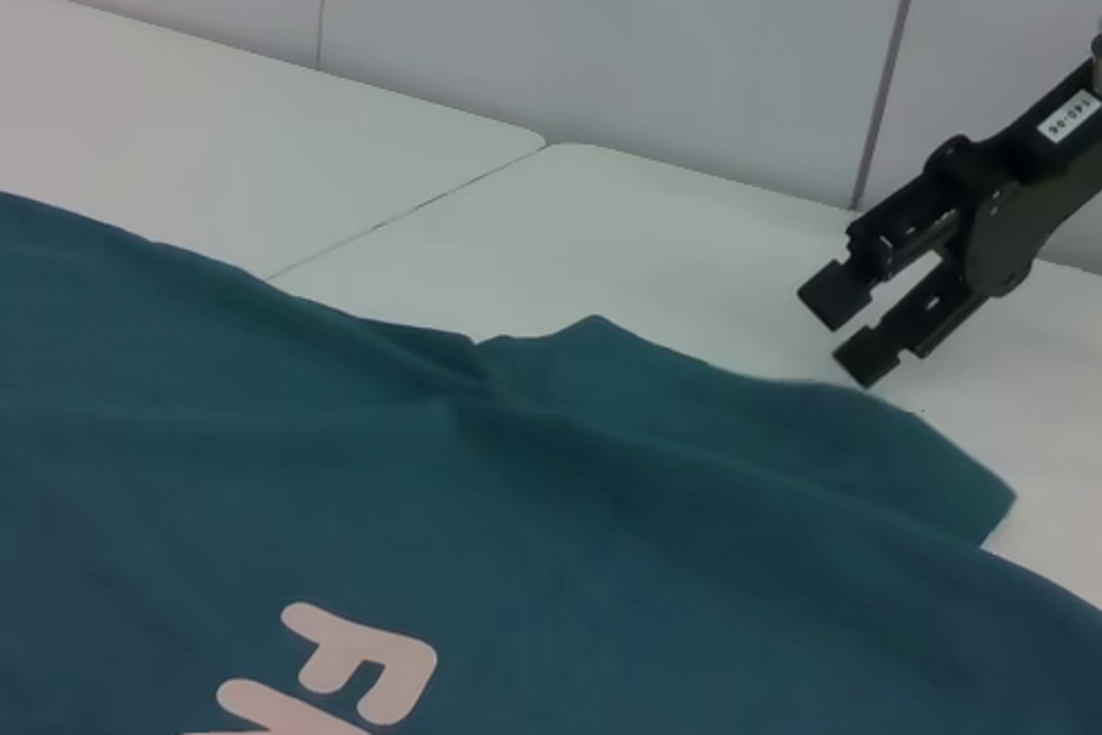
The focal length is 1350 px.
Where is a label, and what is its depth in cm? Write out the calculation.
Position in the image: (1085, 105)
Endpoints: (1045, 138), (1094, 96)
Size in pixels = sqrt((1094 - 1045)^2 + (138 - 96)^2) = 65 px
Actual size ≈ 2.4 cm
Depth = focal length * actual size / size in pixels = 1350 * 2.4 / 65 = 49.8 cm
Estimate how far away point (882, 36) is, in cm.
78.2
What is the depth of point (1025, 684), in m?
0.393
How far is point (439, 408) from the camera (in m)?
0.497
